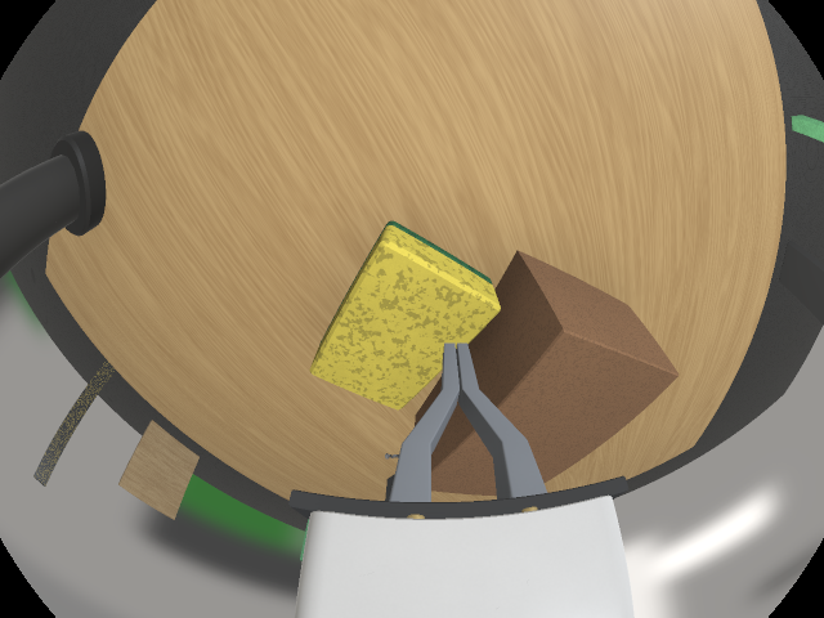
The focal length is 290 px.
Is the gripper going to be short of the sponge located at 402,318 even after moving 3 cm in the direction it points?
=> No
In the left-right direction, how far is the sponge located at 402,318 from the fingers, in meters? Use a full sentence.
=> Relative to the jaws, the side-to-side position of the sponge located at 402,318 is 0.026 m left.
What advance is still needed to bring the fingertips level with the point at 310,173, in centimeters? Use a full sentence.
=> The forward distance from the fingertips along the tool axis to the point at 310,173 is 4.7 cm.
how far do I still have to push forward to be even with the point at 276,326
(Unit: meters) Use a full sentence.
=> In the pointing direction, the distance still to close between the jaws and the point at 276,326 is 0.044 m.
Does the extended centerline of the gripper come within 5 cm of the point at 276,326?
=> No
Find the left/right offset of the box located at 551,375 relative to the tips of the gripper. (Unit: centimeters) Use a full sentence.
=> The left/right displacement of the box located at 551,375 relative to the tool tip is 3.8 cm right.
